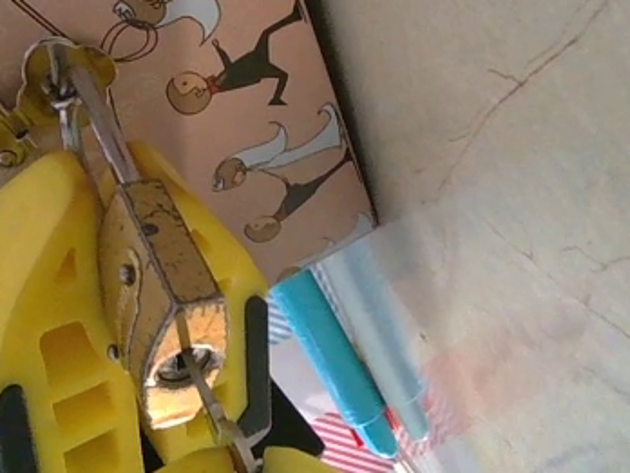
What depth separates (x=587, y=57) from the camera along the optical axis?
0.281 feet

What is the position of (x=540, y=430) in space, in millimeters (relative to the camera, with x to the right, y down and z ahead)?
(55, 48, 183)

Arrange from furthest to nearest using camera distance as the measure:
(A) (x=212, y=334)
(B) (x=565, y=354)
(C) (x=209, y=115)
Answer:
1. (C) (x=209, y=115)
2. (B) (x=565, y=354)
3. (A) (x=212, y=334)

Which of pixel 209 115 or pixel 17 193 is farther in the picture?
pixel 209 115

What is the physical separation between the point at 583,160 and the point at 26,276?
0.082m

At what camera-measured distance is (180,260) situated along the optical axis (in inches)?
3.71

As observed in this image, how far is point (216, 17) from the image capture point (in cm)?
15.3

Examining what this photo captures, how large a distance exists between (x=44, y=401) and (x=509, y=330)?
10.3 centimetres

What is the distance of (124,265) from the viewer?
10.1 cm

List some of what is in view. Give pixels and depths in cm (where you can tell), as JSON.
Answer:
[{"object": "key", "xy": [218, 417]}, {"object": "padlock", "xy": [158, 269], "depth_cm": 9.2}]

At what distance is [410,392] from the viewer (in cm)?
37.3

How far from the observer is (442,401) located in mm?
295

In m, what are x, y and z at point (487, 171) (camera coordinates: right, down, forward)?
(0.031, -0.012, 0.131)

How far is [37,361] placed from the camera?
0.109 meters

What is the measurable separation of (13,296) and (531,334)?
0.340ft

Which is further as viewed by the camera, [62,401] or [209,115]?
[209,115]

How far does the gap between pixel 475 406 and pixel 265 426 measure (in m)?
0.111

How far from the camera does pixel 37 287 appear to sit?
10.6 cm
